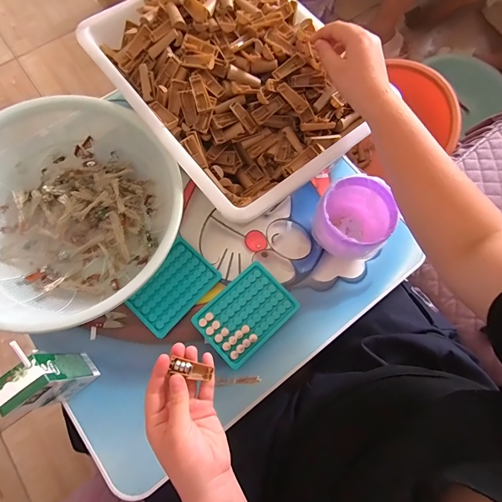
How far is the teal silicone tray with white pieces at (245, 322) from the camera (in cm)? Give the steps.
Endpoints: (210, 345), (277, 280)
True size ≈ 13.4 cm
Apparent size = √((277 - 210)² + (345 - 280)²) = 93 px
Focal length ≈ 330 px
Depth = focal length × true size / apparent size = 330 × 13.4 / 93 = 47.5 cm
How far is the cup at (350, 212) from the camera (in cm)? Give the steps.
Endpoints: (313, 218), (399, 218)
True size ≈ 13.3 cm
Apparent size = 399 - 313 = 86 px
Depth = focal length × true size / apparent size = 330 × 13.3 / 86 = 51.0 cm
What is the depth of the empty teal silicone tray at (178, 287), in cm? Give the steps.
Endpoints: (202, 255), (138, 319)
True size ≈ 13.7 cm
Apparent size = √((202 - 138)² + (319 - 255)²) = 91 px
Depth = focal length × true size / apparent size = 330 × 13.7 / 91 = 49.7 cm
